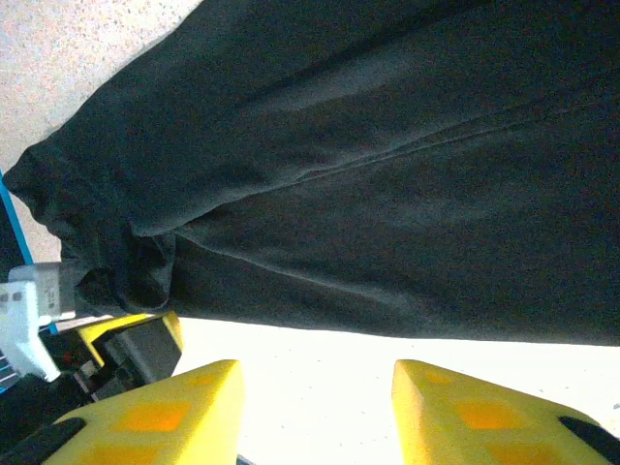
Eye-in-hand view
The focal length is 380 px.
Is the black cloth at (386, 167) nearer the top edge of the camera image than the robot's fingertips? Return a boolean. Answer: true
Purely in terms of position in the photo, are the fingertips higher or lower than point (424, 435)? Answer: higher
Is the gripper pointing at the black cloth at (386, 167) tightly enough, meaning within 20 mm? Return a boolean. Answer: false
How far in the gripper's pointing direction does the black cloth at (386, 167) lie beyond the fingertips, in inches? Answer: 5.2 in
